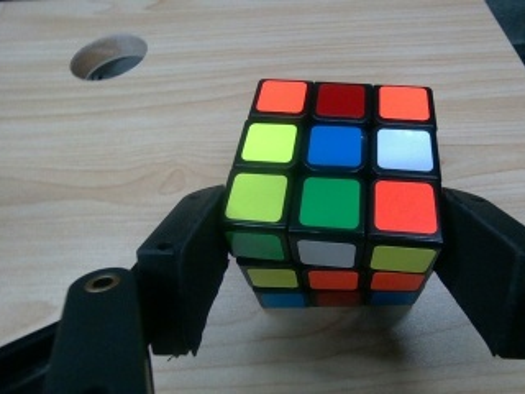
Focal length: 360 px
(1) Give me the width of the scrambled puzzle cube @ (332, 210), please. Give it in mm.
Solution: 50
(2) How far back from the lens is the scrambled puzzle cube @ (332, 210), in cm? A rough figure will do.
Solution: 8
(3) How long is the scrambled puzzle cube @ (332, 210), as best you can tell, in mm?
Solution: 74
